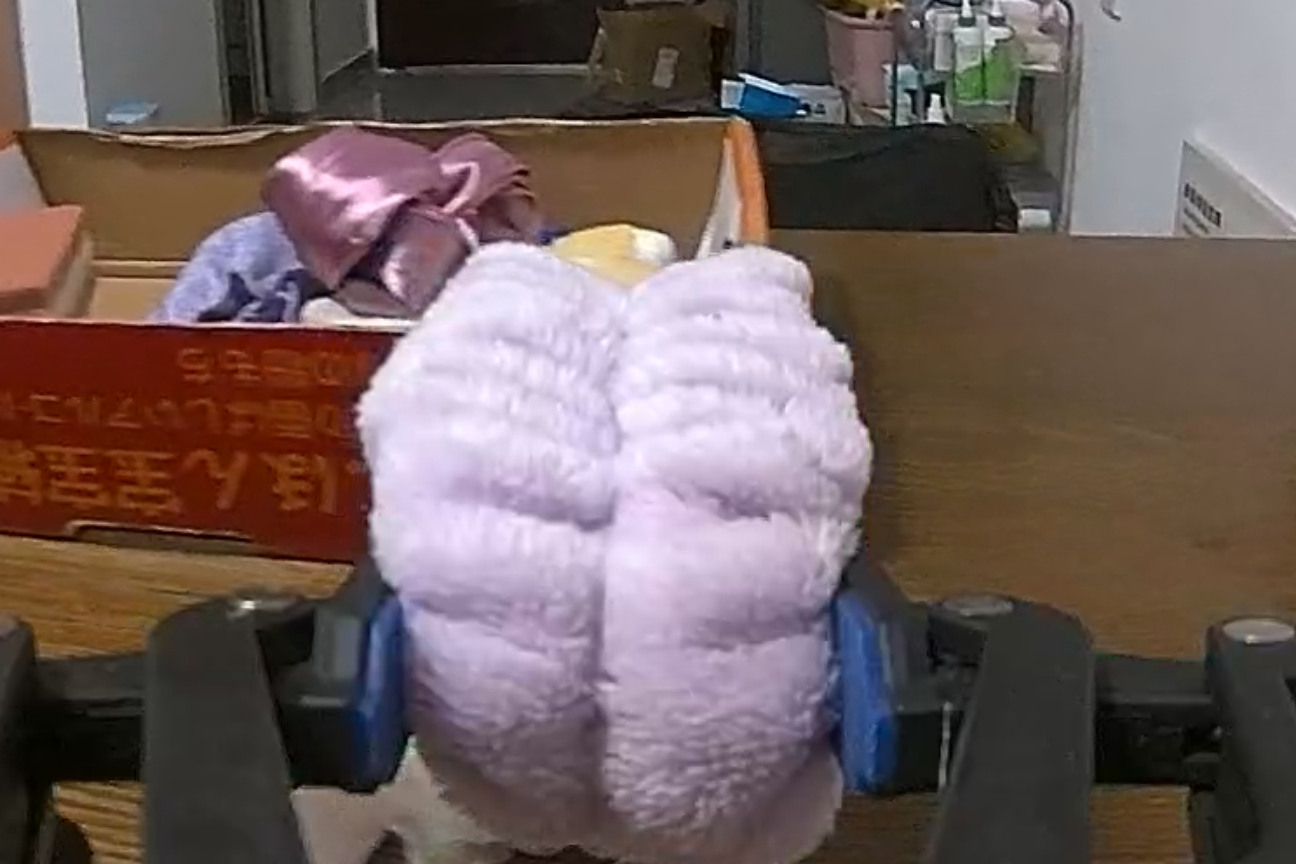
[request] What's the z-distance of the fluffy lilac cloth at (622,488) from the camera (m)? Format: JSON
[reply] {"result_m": 0.120}
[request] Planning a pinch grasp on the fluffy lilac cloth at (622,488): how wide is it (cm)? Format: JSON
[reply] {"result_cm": 4.3}
